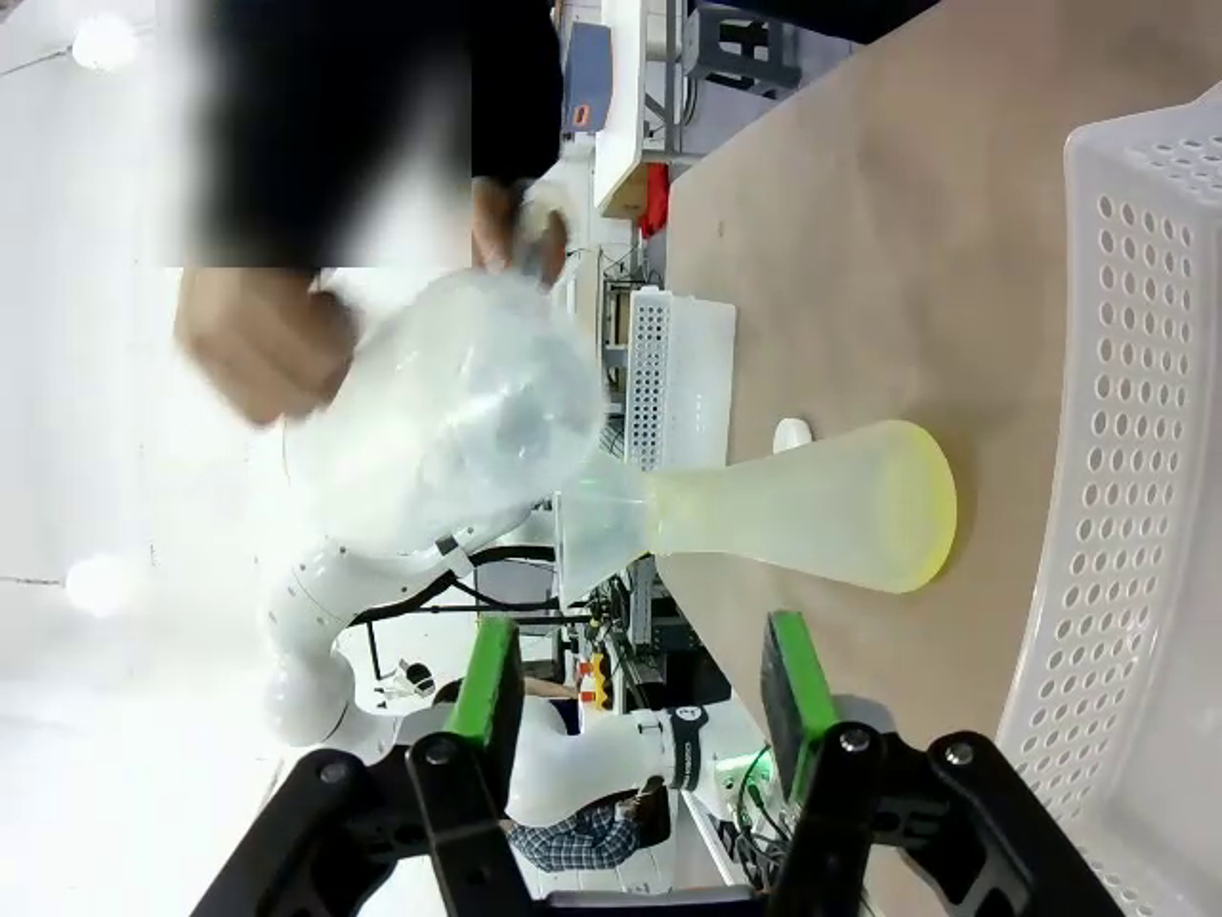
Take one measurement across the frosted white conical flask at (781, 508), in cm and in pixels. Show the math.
Physical span ≈ 22.3 cm
Endpoints: (559, 515), (956, 504)
Span in pixels = √((956 − 559)² + (515 − 504)²) = 397 px
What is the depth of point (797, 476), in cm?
35.7
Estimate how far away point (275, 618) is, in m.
0.79
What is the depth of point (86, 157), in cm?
330.0
